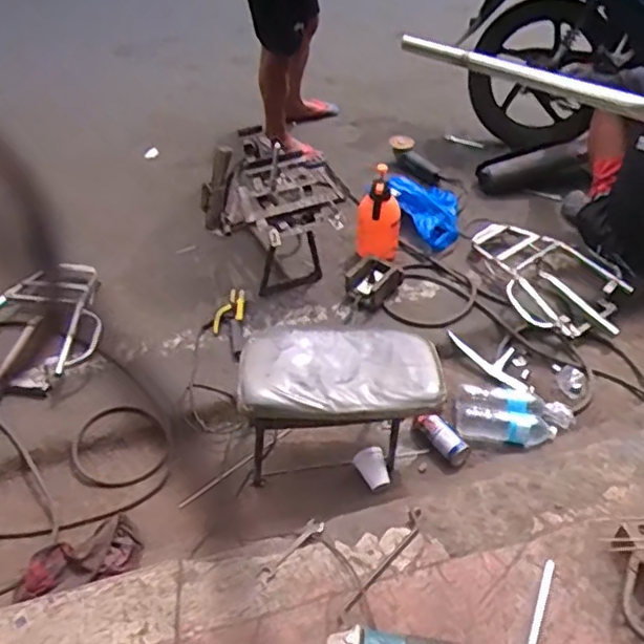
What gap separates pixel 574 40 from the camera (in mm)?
2485

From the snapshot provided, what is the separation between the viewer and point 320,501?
169.1cm

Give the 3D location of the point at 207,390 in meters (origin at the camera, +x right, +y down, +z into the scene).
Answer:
(-0.329, 0.197, 1.910)

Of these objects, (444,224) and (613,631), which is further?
(444,224)

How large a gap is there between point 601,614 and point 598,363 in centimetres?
86.1

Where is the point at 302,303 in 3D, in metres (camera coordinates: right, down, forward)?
(-0.062, -0.058, 2.120)

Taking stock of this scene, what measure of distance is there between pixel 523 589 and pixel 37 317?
5.466ft

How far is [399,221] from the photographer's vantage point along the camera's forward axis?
7.175 ft

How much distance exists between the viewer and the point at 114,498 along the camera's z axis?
67.62 inches

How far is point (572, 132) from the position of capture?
2.696m

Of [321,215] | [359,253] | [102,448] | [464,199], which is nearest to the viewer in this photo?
[102,448]

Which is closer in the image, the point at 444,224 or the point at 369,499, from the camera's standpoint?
the point at 369,499

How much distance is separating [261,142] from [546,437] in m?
1.363

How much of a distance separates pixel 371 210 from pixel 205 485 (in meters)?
0.982

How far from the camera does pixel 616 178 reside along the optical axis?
2.073 meters

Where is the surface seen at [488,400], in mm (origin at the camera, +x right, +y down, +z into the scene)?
(458, 215, 1838)

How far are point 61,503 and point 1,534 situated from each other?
0.492ft

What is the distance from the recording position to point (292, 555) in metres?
1.426

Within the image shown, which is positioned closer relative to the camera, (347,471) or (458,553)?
(458,553)

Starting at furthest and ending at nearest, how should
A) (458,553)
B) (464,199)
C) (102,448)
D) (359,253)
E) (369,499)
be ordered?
(464,199) → (359,253) → (102,448) → (369,499) → (458,553)

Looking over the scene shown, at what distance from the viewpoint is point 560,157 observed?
248.3 cm

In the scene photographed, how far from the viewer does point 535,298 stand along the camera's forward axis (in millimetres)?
2032

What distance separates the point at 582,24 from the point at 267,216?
146.1 cm
